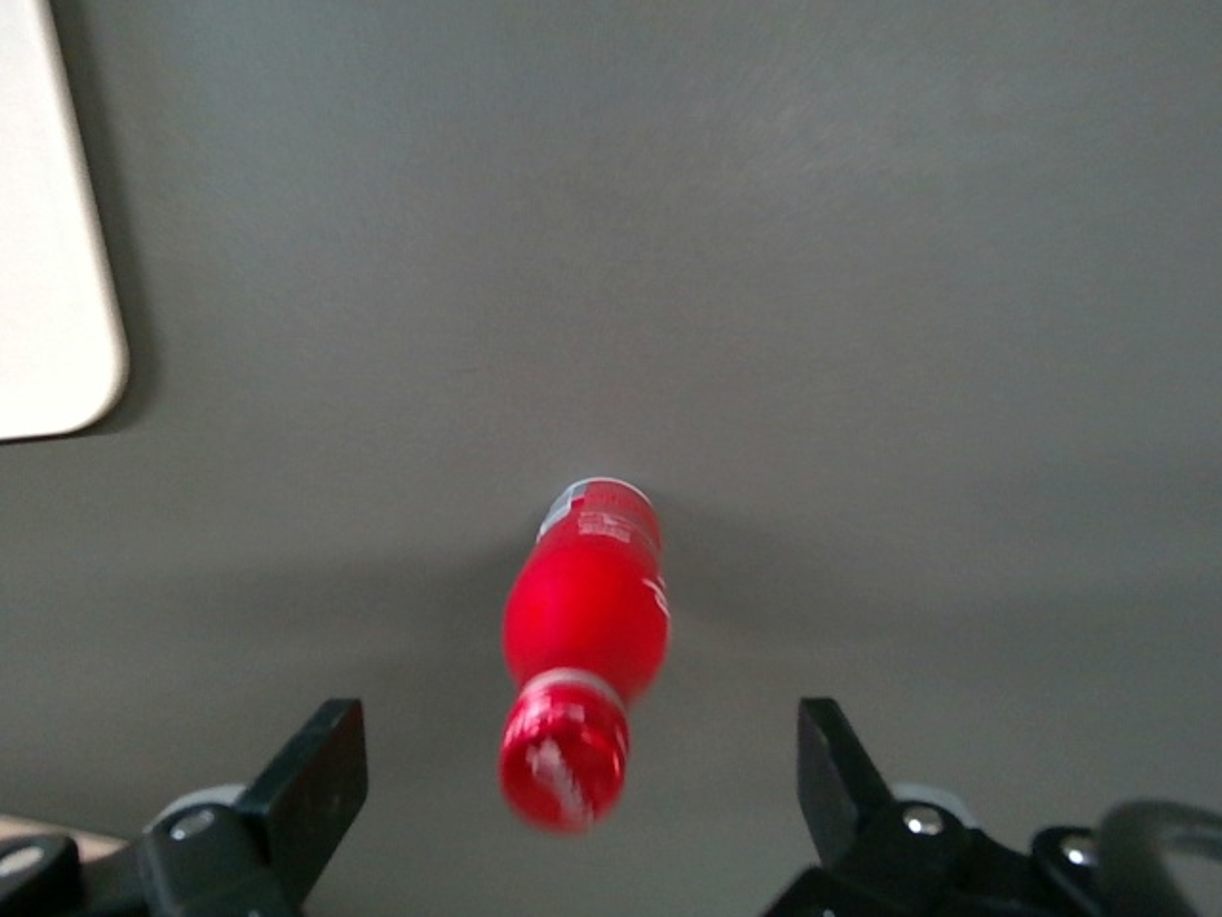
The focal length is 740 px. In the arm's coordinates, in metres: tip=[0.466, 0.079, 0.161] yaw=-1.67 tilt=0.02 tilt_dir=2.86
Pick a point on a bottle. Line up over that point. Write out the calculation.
Bottle: pixel (587, 619)
Where the gripper would land: (573, 712)
Error right in the image ≈ 0.001 m
Error up in the image ≈ 0.007 m
Image right, in the arm's axes = (cos(yaw), sin(yaw)) = (cos(-1.67), sin(-1.67)) = (-0.099, -0.995)
Image up, in the arm's axes = (-sin(yaw), cos(yaw)) = (0.995, -0.099)
Move = error right × image right + error up × image up = 0.001 × (-0.099, -0.995) + 0.007 × (0.995, -0.099) = (0.007, -0.002) m
Target = tip + move = (0.466, 0.079) + (0.007, -0.002) = (0.473, 0.077) m
Distance to move = √(0.007² + (-0.002)²) = 0.007 m
Already lined up (within 0.02 m)? 0.007 < 0.02, so yes
